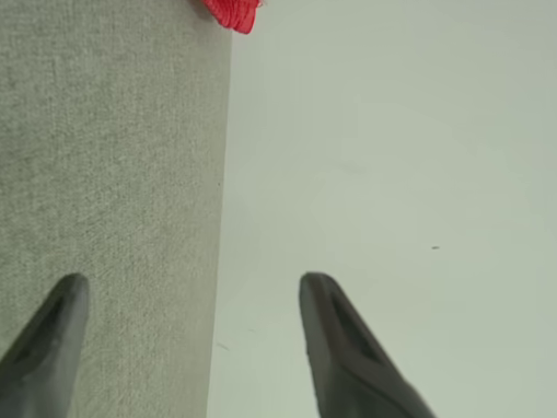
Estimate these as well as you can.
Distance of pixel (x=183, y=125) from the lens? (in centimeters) About 24.3 centimeters
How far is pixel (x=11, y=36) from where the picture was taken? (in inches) About 4.6 inches
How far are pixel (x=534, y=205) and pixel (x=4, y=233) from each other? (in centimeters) About 60.9 centimeters
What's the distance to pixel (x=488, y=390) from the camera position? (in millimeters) About 698 millimeters
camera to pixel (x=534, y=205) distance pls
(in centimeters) About 63.0 centimeters
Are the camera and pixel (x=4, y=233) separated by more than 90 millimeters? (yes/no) Yes
